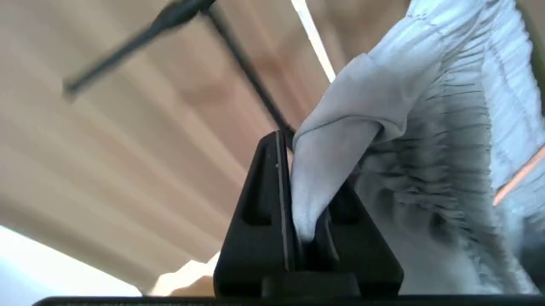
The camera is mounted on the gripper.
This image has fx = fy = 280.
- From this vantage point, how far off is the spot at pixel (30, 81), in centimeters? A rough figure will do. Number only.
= 63
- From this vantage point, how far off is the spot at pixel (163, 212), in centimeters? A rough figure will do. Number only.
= 100
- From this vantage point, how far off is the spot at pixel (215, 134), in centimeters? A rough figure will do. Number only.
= 76
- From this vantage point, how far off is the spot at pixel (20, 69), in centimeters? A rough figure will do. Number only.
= 61
